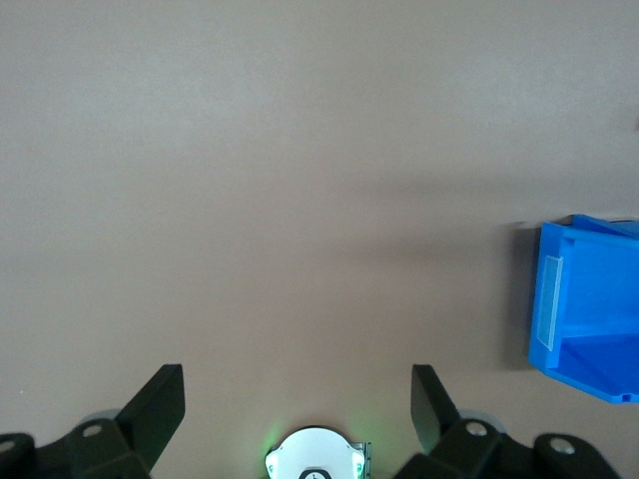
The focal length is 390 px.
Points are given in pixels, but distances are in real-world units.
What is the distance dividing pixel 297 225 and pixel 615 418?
0.696m

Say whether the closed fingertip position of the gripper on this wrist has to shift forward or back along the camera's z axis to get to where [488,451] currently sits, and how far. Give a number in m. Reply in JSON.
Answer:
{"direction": "back", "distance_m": 0.068}

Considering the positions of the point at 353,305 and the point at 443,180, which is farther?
the point at 353,305

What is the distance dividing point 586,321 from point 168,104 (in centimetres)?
77.1

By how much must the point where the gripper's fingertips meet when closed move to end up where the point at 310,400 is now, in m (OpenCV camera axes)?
(-0.013, 0.225, 0.542)

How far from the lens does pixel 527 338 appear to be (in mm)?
676

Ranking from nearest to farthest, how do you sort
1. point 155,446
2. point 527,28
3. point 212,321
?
1. point 155,446
2. point 527,28
3. point 212,321

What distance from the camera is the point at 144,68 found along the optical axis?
21.97 inches

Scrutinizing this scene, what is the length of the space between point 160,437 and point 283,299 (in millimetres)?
525

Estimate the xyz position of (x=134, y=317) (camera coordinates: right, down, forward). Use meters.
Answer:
(-0.324, 0.127, 0.662)

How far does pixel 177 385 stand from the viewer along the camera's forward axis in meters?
0.147

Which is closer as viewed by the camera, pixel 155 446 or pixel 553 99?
pixel 155 446

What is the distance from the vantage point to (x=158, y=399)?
0.420 feet

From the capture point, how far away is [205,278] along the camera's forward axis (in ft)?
2.111

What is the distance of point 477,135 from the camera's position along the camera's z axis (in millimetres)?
584

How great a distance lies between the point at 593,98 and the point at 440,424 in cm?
64.6

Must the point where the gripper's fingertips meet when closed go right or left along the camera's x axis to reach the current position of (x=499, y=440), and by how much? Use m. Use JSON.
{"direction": "right", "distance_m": 0.057}

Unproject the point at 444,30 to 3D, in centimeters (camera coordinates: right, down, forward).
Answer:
(17.4, -30.4, 54.6)

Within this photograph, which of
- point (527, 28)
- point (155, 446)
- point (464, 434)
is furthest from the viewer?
point (527, 28)

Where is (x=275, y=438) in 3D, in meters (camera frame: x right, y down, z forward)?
(-0.090, 0.369, 0.728)

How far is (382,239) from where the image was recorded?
2.055 feet

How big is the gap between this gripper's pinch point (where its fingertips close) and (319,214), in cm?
46.4

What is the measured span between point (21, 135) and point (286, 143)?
0.401 metres

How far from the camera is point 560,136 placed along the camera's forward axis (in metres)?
0.585

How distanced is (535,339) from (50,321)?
32.54 inches

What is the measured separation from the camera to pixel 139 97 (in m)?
0.568

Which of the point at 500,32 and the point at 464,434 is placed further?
the point at 500,32
